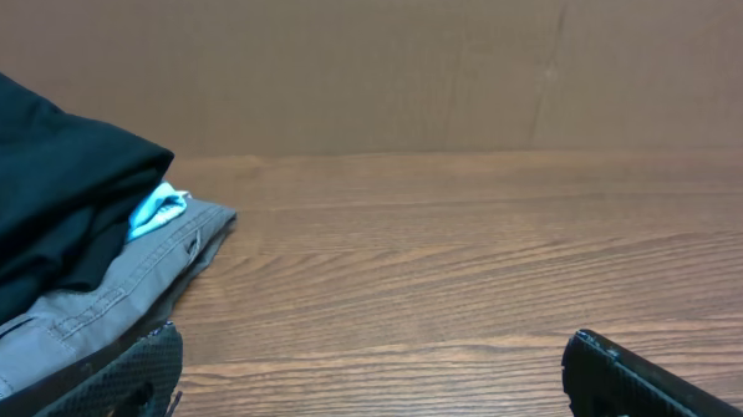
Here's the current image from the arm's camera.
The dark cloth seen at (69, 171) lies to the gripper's left.
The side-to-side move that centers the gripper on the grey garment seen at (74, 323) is seventeen centimetres left.
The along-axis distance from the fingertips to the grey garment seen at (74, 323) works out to eleven centimetres.
